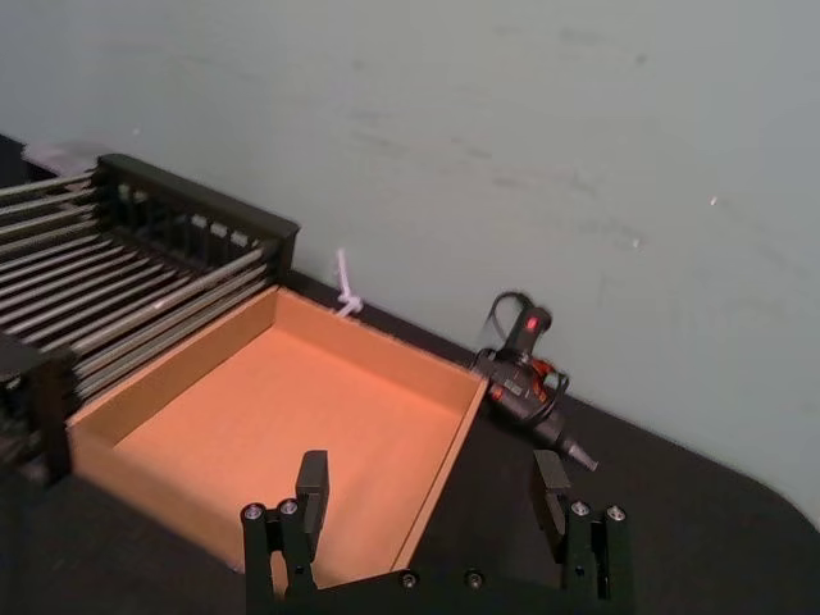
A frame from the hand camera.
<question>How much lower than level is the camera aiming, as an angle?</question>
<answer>Approx. 30 deg</answer>
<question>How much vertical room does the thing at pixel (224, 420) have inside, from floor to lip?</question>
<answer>Approx. 37 millimeters</answer>
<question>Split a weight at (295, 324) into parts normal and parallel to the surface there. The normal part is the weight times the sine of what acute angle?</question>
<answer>Approx. 4 deg</answer>
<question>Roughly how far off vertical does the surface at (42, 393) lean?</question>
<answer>Approx. 2 deg</answer>
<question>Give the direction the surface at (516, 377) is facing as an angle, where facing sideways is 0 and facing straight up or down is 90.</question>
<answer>Approx. 61 deg</answer>
